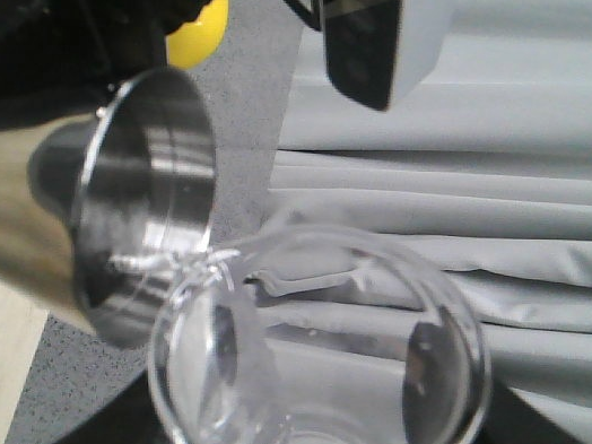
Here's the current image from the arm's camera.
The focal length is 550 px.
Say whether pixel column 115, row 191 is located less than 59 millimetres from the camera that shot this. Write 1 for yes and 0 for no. 0
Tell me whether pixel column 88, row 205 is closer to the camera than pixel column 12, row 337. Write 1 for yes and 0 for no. 1
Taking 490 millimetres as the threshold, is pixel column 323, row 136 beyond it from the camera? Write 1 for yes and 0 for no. 1
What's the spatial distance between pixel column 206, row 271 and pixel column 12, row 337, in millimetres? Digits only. 242
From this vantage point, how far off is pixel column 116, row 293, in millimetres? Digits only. 96
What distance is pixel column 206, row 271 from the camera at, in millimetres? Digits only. 86
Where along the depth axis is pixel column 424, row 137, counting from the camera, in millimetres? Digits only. 652
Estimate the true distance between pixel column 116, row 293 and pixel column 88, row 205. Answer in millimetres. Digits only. 21
